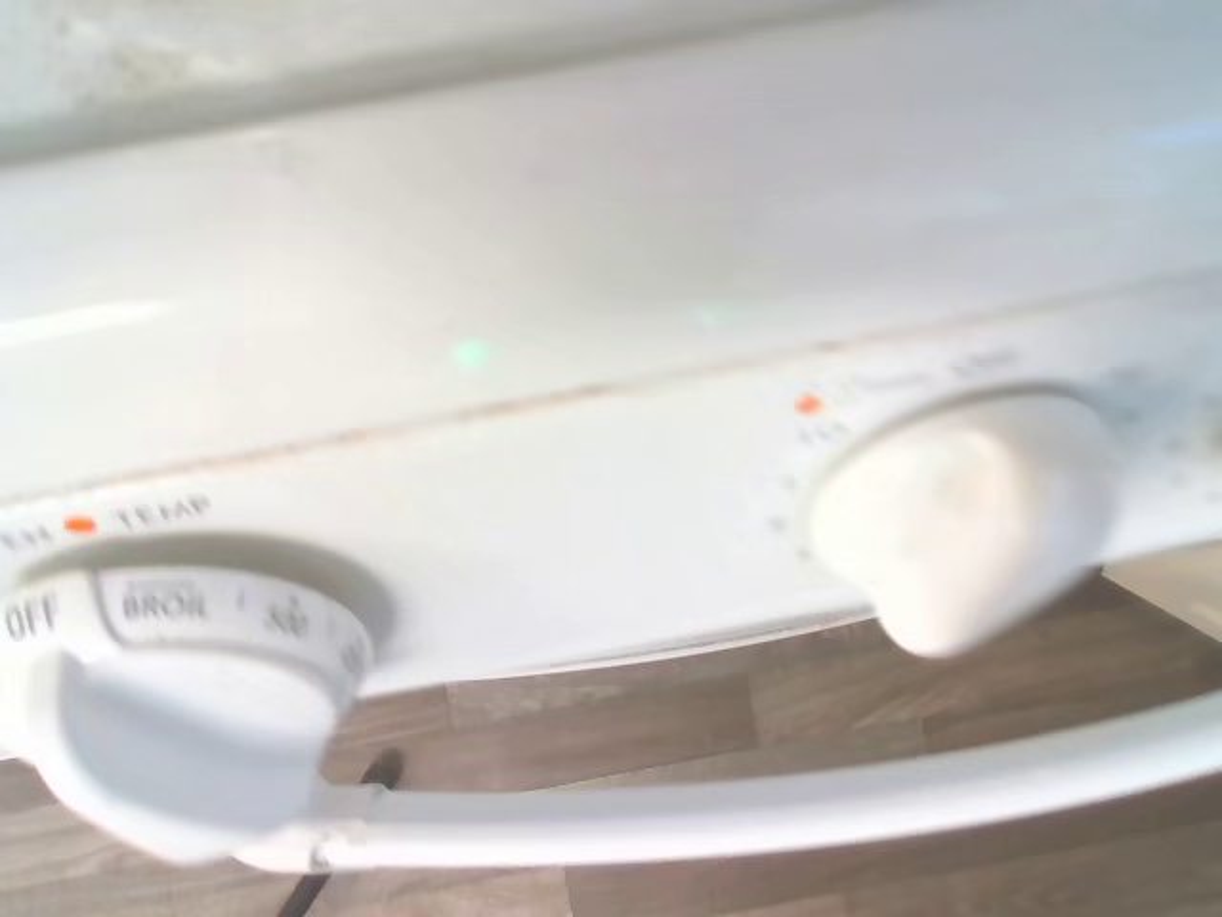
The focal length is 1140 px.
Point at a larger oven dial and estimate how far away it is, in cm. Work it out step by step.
Pixel: (969, 514)
Endpoints: (854, 582), (1109, 436)
Size in pixels = √((1109 − 854)² + (582 − 436)²) = 294 px
Physical size ≈ 4.8 cm
Depth = focal length × physical size / size in pixels = 1140 × 4.8 / 294 = 18.6 cm
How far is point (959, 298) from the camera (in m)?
0.153
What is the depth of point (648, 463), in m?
0.173
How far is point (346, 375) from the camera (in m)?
0.145
